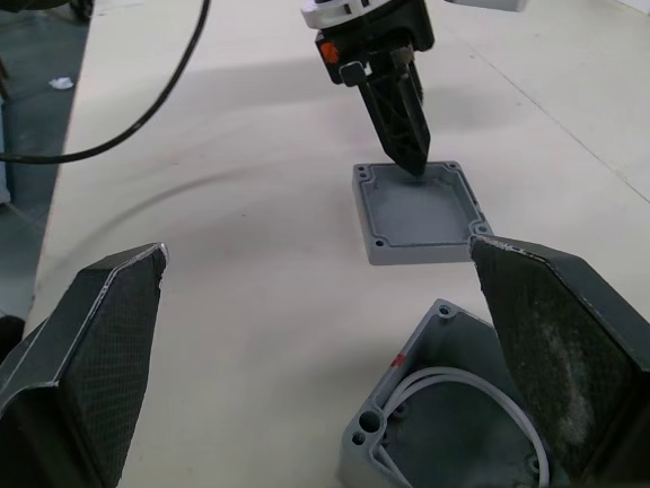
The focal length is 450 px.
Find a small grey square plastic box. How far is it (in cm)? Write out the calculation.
Pixel: (418, 220)
Endpoints: (359, 215), (480, 210)
Size in the image = √((480 − 359)² + (215 − 210)²) = 121 px
Real size ≈ 6.9 cm
Depth = focal length × real size / size in the image = 450 × 6.9 / 121 = 25.7 cm
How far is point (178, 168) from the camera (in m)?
0.30
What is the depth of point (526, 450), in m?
0.17
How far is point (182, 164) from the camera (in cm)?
30.8
